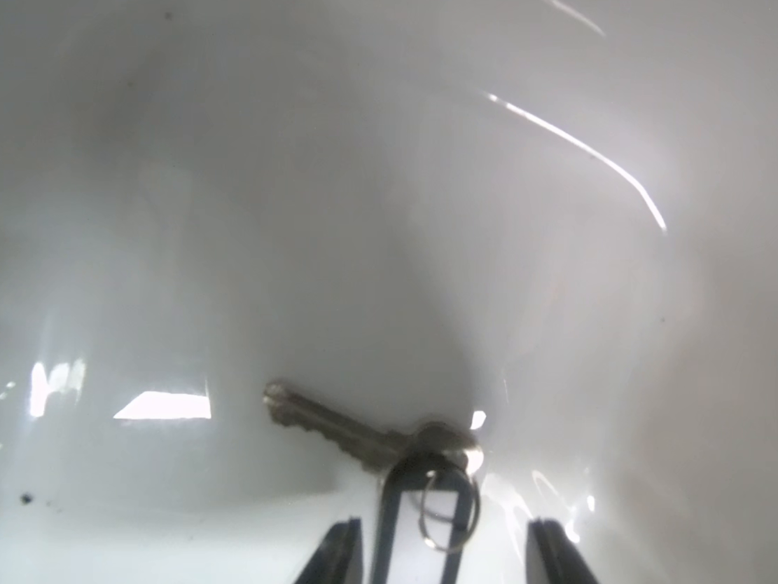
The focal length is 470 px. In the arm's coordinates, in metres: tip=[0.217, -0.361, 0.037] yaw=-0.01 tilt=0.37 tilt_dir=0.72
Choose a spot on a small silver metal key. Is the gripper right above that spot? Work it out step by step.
Small silver metal key: at (378, 449)
Spot straight below the gripper: (437, 483)
Offset right in the image ~ -0.013 m
Offset up in the image ~ 0.009 m
Image right, in the arm's axes = (cos(yaw), sin(yaw)) = (cos(-0.01), sin(-0.01)) = (1.000, -0.010)
Image up, in the arm's axes = (-sin(yaw), cos(yaw)) = (0.010, 1.000)
Move = offset right * image right + offset up * image up = -0.013 * (1.000, -0.010) + 0.009 * (0.010, 1.000) = (-0.013, 0.009) m
Goal = tip + move = (0.217, -0.361) + (-0.013, 0.009) = (0.204, -0.352) m
Length of the move = sqrt((-0.013)**2 + 0.009**2) = 0.016 m
Lined up (within 0.02 m)? 0.016 < 0.02, so yes
